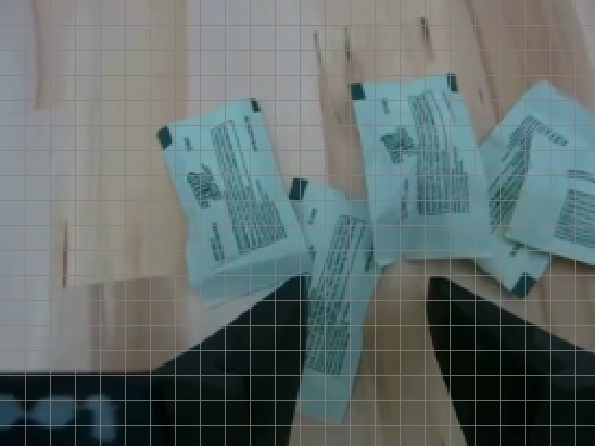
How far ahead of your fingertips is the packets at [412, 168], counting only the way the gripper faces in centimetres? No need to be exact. 2
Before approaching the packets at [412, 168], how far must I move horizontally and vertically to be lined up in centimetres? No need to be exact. 1 right; 3 up
